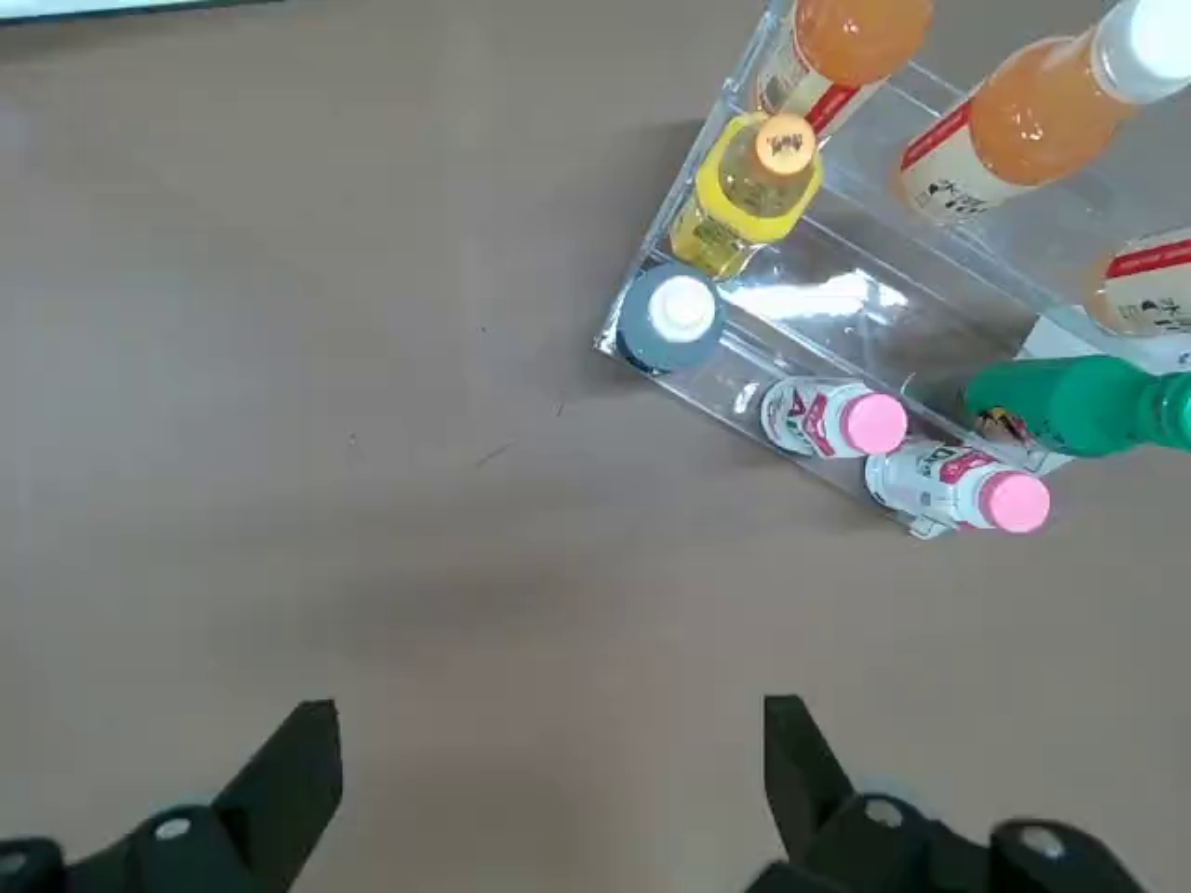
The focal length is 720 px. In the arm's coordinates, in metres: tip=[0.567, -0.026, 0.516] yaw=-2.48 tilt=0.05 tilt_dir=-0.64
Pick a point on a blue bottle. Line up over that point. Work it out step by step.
Blue bottle: pixel (674, 317)
Going straight down, the gripper lands at: (597, 471)
Offset right in the image ≈ 0.050 m
Offset up in the image ≈ 0.113 m
Image right, in the arm's axes = (cos(yaw), sin(yaw)) = (cos(-2.48), sin(-2.48)) = (-0.789, -0.614)
Image up, in the arm's axes = (-sin(yaw), cos(yaw)) = (0.614, -0.789)
Move = offset right · image right + offset up · image up = 0.050 · (-0.789, -0.614) + 0.113 · (0.614, -0.789) = (0.030, -0.120) m
Target = tip + move = (0.567, -0.026) + (0.030, -0.120) = (0.597, -0.146) m
Length of the move = √(0.030² + (-0.120)²) = 0.124 m
Lined up before the move (within 0.02 m)? 0.124 ≥ 0.02, so no
